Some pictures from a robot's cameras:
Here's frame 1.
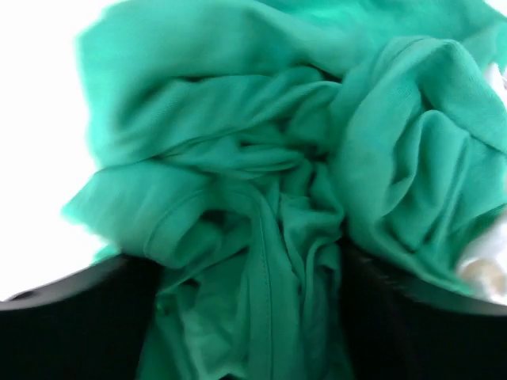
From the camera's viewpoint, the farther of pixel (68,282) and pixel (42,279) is pixel (42,279).
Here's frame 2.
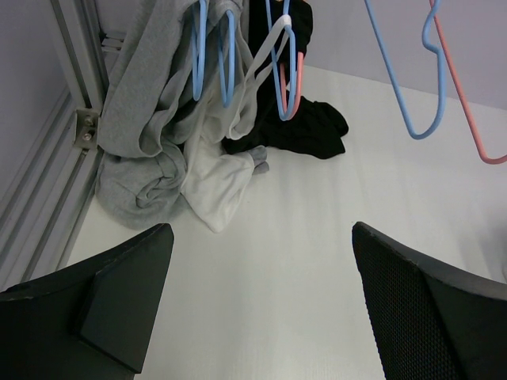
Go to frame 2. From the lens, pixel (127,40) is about 38.1 centimeters away.
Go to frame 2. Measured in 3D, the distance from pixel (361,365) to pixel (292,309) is 11.2 centimeters.
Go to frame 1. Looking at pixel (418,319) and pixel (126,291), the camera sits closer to pixel (418,319).
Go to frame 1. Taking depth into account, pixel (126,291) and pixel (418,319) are 8.4 centimeters apart.
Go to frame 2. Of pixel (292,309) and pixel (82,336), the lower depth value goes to pixel (82,336).
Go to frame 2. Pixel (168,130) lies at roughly 42.6 centimeters from the camera.
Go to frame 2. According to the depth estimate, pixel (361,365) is 39.9 centimeters from the camera.
